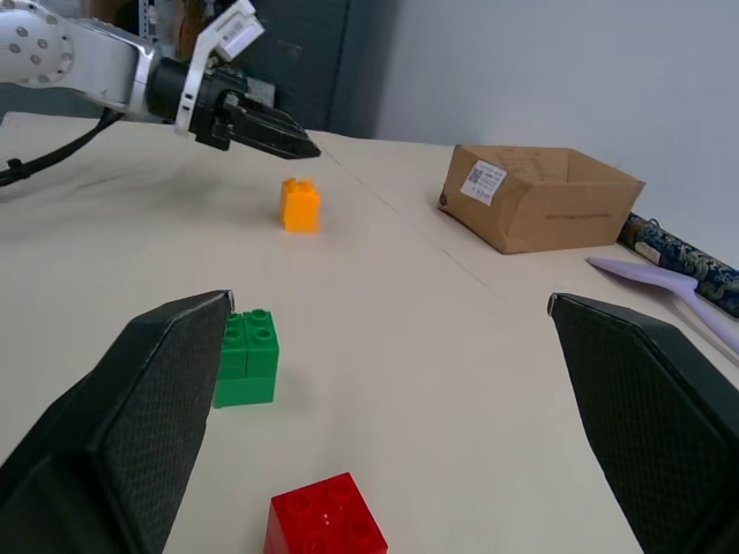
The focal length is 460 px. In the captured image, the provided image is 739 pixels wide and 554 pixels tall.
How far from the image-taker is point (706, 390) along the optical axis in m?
0.060

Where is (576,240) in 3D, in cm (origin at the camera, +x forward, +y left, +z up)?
(55.1, -26.0, 4.2)

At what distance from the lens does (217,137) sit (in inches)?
14.77

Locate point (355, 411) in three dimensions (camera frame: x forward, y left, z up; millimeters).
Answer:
(249, 4, -75)

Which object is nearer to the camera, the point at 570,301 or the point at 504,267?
the point at 570,301

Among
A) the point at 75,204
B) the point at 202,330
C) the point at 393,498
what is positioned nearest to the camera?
the point at 202,330

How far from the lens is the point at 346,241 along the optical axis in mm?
434

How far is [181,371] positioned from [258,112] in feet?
1.106

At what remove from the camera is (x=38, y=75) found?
31.0 cm

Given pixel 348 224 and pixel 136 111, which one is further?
pixel 348 224

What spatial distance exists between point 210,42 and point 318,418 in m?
0.297

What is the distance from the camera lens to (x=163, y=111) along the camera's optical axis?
36.6cm

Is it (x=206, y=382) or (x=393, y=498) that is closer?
(x=206, y=382)

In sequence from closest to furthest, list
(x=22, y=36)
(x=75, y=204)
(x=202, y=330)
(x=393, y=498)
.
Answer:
(x=202, y=330) → (x=393, y=498) → (x=22, y=36) → (x=75, y=204)

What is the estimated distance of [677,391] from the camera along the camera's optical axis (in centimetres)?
6.2

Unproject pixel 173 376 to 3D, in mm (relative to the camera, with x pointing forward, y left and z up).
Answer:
(71, 29, -16)

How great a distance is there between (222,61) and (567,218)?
396mm

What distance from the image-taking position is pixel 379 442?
23.3 centimetres

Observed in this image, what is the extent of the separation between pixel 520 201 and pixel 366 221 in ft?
0.522

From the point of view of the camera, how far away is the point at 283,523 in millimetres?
149

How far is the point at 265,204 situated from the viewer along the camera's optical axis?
46.6cm

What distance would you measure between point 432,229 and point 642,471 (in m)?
0.446
